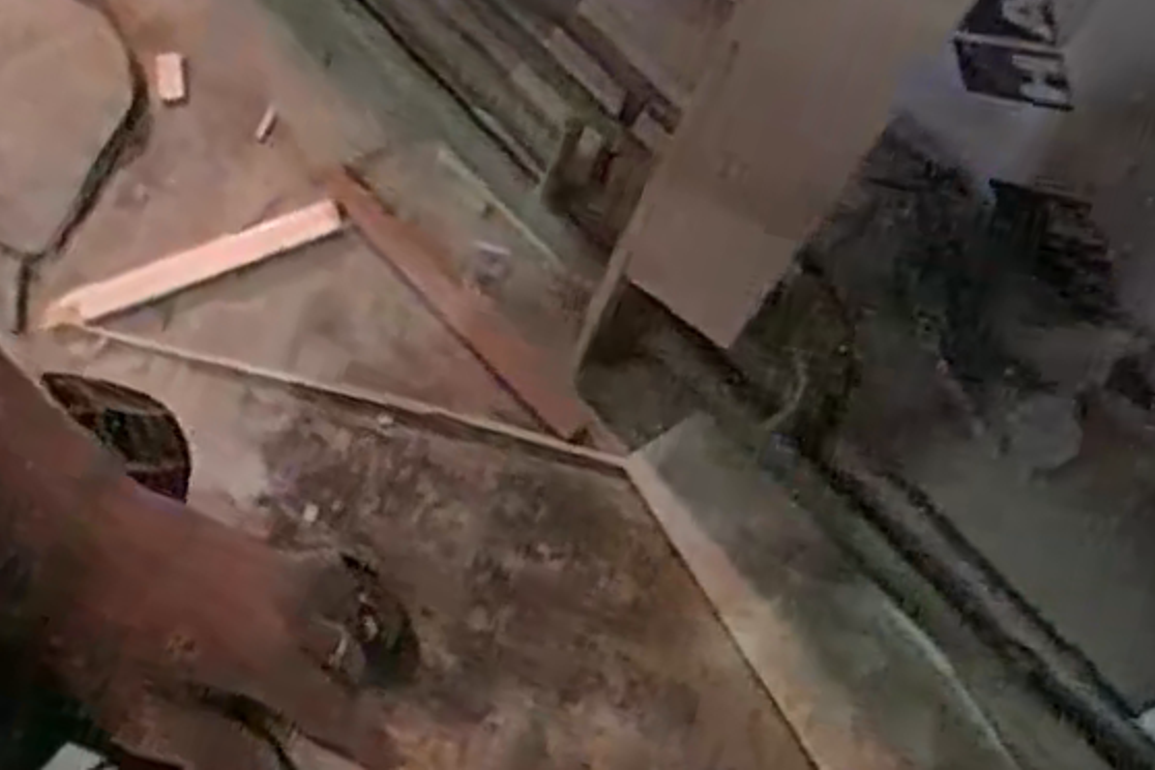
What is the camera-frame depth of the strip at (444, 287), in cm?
143.7
